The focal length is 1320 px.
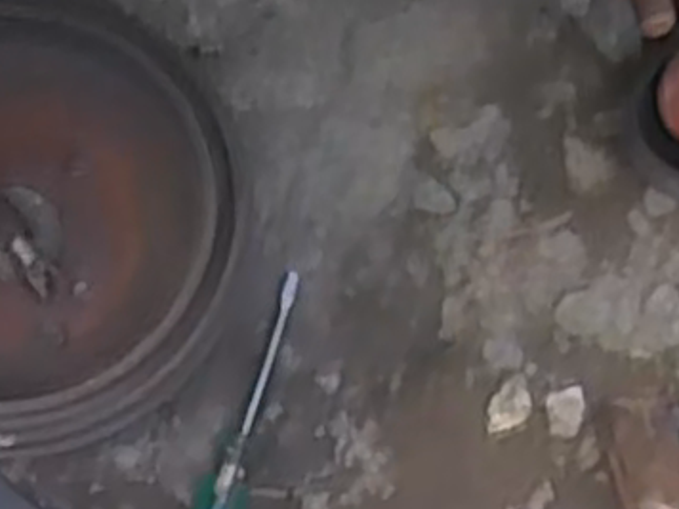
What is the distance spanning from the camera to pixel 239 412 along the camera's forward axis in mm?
673

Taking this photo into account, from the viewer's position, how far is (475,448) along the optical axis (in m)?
0.687

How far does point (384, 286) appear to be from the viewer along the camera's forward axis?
2.319ft

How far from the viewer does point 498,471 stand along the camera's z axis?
2.242 ft

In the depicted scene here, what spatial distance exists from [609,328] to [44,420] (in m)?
0.300

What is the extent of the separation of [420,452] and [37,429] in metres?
0.201

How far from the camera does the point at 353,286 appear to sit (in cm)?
70.5

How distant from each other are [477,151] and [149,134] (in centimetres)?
17.8

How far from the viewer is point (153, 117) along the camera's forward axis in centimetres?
70.4

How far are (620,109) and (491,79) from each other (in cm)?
7.3

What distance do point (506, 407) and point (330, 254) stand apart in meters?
0.123

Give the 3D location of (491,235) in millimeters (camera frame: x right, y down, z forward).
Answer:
(81, -10, 720)

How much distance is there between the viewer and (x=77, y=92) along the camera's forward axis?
0.706 meters

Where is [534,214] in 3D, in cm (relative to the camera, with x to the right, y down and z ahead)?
(10.5, -2.1, 72.5)

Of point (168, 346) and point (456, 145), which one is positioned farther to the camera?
point (456, 145)

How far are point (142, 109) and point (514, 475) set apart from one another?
27.5 cm

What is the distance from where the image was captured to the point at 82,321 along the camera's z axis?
674 mm

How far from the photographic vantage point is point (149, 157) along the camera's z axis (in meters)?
0.704

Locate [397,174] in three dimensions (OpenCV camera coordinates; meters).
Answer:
(0.031, -0.043, 0.721)

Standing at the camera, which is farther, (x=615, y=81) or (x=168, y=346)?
(x=615, y=81)

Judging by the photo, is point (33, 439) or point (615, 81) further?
point (615, 81)
